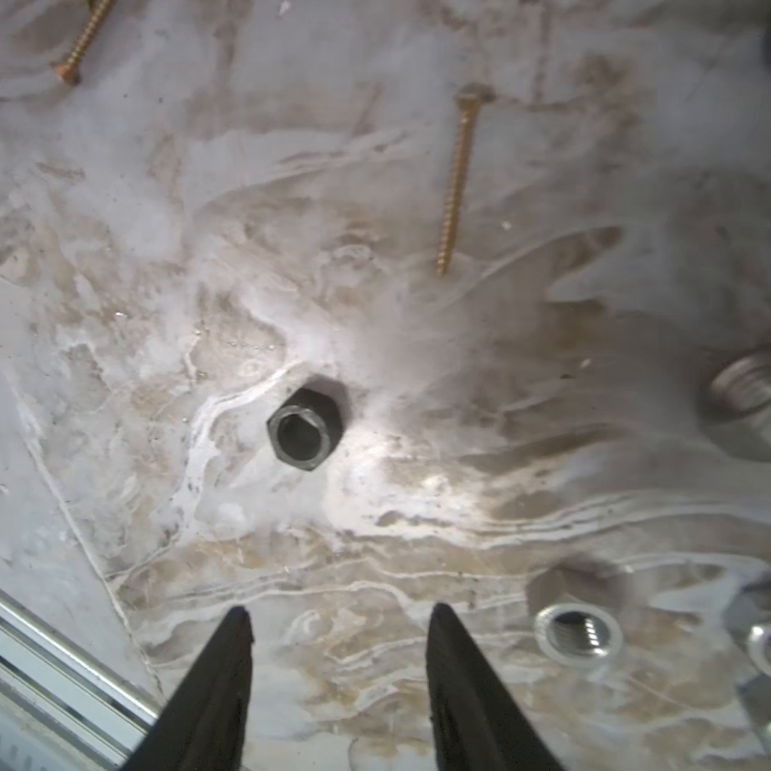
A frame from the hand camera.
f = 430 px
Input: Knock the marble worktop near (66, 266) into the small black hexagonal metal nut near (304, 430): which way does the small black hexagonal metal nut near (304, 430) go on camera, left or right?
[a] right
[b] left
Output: [a]
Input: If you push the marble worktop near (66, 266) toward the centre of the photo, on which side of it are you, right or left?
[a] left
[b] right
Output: [a]
